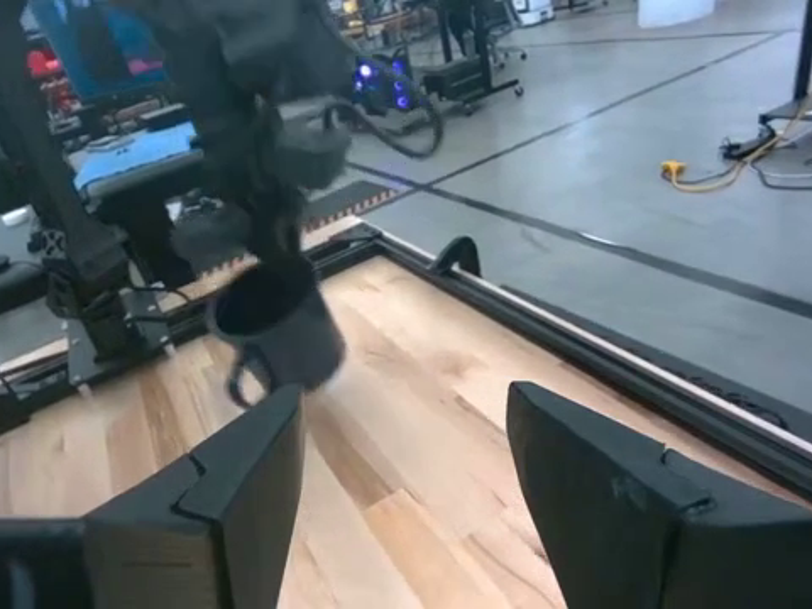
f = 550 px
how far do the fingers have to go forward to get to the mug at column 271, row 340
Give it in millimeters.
313 mm forward.
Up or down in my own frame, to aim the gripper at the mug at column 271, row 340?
Go down.
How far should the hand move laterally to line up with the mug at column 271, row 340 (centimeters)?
Should be 7.8 cm left.
